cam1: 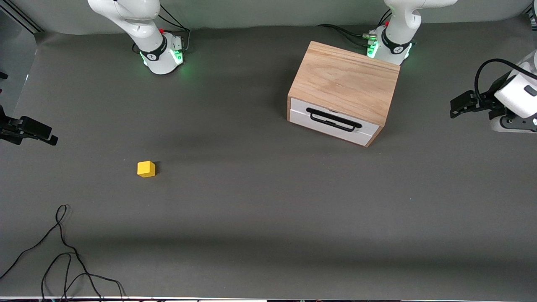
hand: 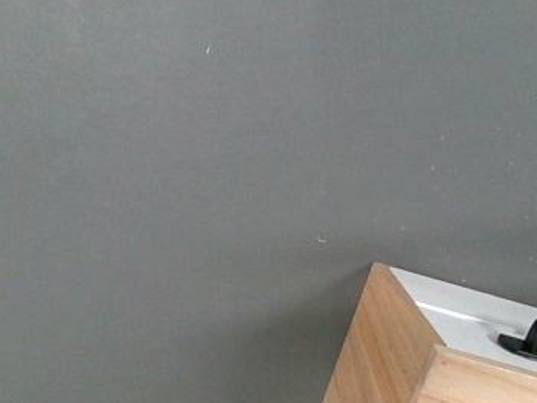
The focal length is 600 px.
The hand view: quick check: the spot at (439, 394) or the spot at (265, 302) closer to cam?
Should be the spot at (439, 394).
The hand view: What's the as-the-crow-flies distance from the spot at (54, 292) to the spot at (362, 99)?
Around 35.1 cm, point to point.
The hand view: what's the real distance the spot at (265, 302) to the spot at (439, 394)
About 23.7 cm.
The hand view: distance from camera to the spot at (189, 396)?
Its depth is about 60.4 cm.
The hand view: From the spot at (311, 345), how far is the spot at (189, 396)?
Roughly 13.7 cm.
